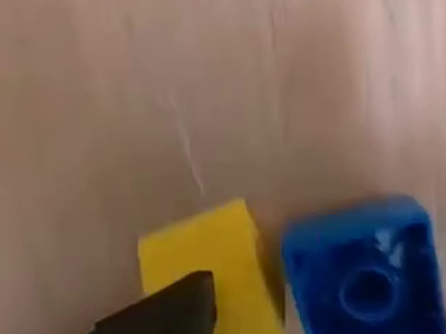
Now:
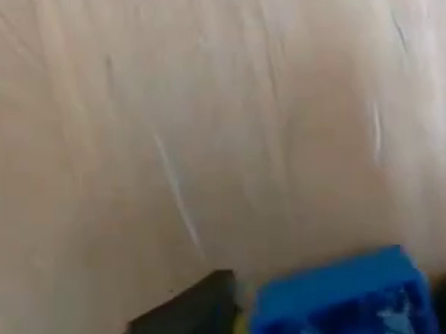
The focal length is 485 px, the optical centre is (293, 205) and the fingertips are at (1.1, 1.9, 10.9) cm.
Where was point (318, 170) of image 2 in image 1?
[315, 125]
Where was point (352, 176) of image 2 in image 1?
[344, 131]
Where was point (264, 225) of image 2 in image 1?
[264, 170]
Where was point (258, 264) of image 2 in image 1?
[256, 202]
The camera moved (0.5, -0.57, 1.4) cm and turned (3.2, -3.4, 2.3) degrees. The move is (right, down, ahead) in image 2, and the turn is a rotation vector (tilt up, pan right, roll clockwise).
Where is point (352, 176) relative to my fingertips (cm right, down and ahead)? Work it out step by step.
Match in image 1: (344, 131)
Lens distortion: small
With the camera's turn undone = (344, 131) rotated by (-3.2, 3.4, -2.3) degrees = (370, 155)
Parallax in y = 155 - 176 = -21 px
Pixels from centre = 155 - 205 = -50 px
Depth = (focal length × move down - pixels from centre × move ahead) / parallax = (485 × (-0.57) - (-50) × 1.4) / (-21) = (-276.45 - (-70)) / (-21) = -206.45 / (-21) = 9.8 cm
Right of the camera = (x - centre x) × depth / focal length = (352 - 293) × 9.8 / 485 = 1.2 cm
Down from the camera = (y - centre y) × depth / focal length = (176 - 205) × 9.8 / 485 = -0.6 cm
Offset = (right, down, depth) - fingertips = (1.2, -0.6, 9.8) - (1.1, 1.9, 10.9) = (0.1, -2.5, -1.1) cm
Between the fingers? no
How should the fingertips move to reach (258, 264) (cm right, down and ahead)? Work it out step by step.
Match in image 1: (256, 202)
Lens distortion: small
With the camera's turn undone = (256, 202) rotated by (-3.2, 3.4, -2.3) degrees = (285, 230)
Parallax in y = 230 - 264 = -34 px
Pixels from centre = 230 - 205 = 25 px
Depth = (focal length × move down - pixels from centre × move ahead) / parallax = (485 × (-0.57) - 25 × 1.4) / (-34) = (-276.45 - 35) / (-34) = -311.45 / (-34) = 9.2 cm
Right of the camera = (x - centre x) × depth / focal length = (258 - 293) × 9.2 / 485 = -0.7 cm
Down from the camera = (y - centre y) × depth / focal length = (264 - 205) × 9.2 / 485 = 1.1 cm
Offset = (right, down, depth) - fingertips = (-0.7, 1.1, 9.2) - (1.1, 1.9, 10.9) = (-1.8, -0.8, -1.7) cm
Between the fingers? maybe
